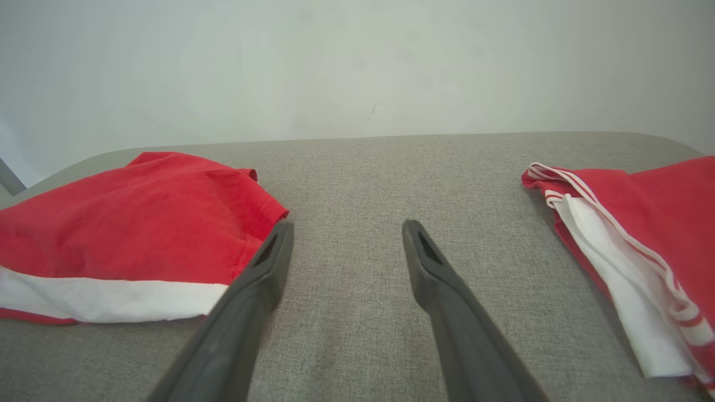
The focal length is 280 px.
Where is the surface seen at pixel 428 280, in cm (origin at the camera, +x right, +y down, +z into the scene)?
(2.1, 2.3, 7.9)

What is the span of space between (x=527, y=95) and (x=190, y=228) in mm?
550

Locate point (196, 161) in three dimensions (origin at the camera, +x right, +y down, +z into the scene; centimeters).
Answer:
(-13.6, -3.3, 23.4)

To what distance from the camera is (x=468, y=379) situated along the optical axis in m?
0.06

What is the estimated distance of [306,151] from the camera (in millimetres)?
380

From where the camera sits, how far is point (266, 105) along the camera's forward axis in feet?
1.89

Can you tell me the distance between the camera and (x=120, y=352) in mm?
170

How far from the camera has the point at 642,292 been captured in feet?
0.45

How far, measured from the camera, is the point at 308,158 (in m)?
0.35

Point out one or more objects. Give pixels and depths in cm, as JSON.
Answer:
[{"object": "garment", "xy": [122, 229], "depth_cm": 18.2}]

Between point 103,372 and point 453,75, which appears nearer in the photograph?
point 103,372

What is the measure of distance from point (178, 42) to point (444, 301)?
0.68m

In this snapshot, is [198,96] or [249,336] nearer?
[249,336]

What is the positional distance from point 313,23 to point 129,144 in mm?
579

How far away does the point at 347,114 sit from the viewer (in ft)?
1.83

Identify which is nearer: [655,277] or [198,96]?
[655,277]

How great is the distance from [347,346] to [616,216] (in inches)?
7.55

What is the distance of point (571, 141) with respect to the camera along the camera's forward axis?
1.100 ft
